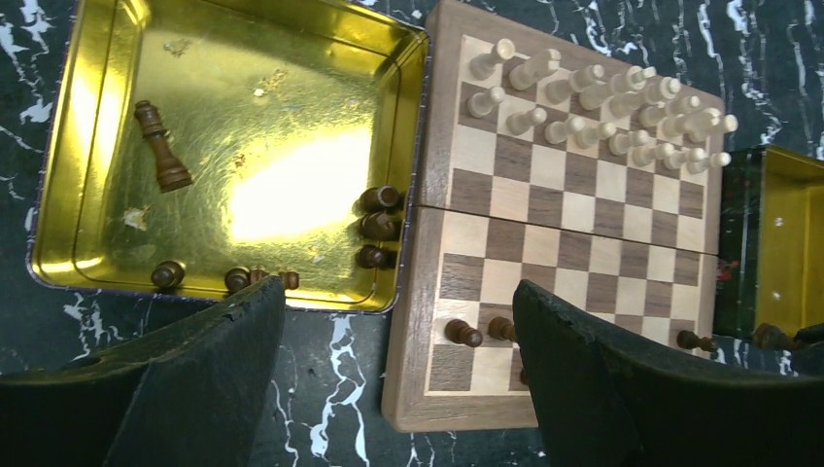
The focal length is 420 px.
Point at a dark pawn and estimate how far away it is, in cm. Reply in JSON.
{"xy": [459, 331], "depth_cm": 27.0}
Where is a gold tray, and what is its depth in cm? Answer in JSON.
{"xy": [282, 82], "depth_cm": 26.1}
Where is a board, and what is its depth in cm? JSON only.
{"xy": [539, 211], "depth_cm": 30.2}
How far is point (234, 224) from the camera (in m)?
0.25
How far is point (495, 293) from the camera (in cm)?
28.7
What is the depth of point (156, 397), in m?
0.07
